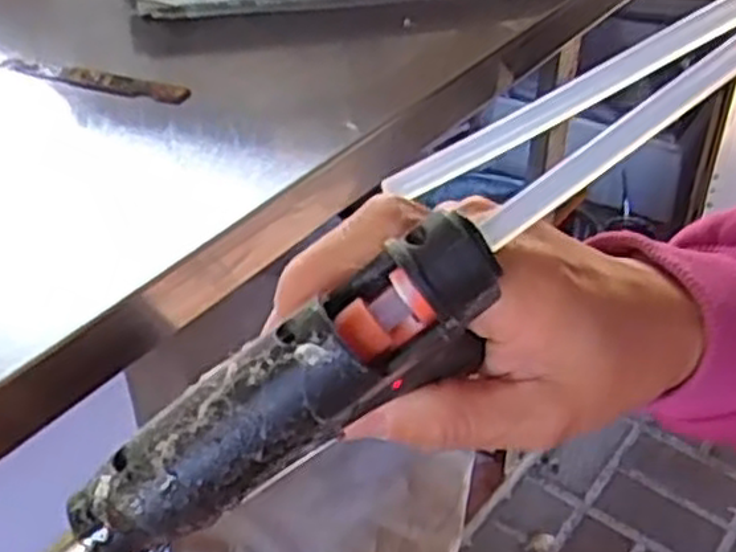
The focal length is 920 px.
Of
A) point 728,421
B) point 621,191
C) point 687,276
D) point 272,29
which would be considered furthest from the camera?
point 621,191

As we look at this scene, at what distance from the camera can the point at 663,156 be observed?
1509 millimetres

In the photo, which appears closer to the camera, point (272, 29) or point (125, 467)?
point (125, 467)

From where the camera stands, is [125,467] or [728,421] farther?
[728,421]

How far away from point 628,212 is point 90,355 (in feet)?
4.463

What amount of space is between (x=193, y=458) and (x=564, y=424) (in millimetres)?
104

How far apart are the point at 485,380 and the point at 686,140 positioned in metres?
1.369

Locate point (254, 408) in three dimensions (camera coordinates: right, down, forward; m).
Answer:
(-0.022, 0.026, 0.181)

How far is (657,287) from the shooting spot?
27.9 centimetres

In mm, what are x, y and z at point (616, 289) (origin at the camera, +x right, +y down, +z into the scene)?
(70, 4, 255)

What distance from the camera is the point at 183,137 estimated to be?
1.958ft

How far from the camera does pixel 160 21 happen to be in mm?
539

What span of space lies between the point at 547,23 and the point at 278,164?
0.648ft

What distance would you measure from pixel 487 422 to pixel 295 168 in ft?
1.364

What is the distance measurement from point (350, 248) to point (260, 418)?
0.047 m

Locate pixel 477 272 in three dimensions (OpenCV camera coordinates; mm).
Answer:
(22, -1, 182)

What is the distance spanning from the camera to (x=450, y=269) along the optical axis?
182mm

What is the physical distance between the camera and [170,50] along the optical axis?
0.543 m

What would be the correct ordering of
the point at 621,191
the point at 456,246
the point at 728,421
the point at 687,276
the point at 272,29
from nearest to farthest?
the point at 456,246, the point at 687,276, the point at 728,421, the point at 272,29, the point at 621,191

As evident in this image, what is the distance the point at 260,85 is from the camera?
575 mm

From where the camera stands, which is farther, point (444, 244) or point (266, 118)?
point (266, 118)

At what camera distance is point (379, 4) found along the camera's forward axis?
564mm

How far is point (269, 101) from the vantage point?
583 mm
